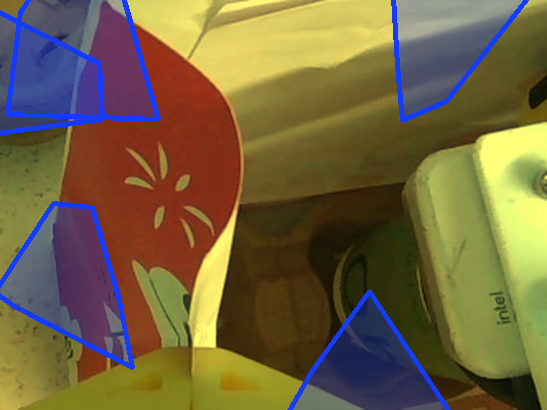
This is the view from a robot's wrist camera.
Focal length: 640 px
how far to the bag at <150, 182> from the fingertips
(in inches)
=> Approximately 1.2 in.
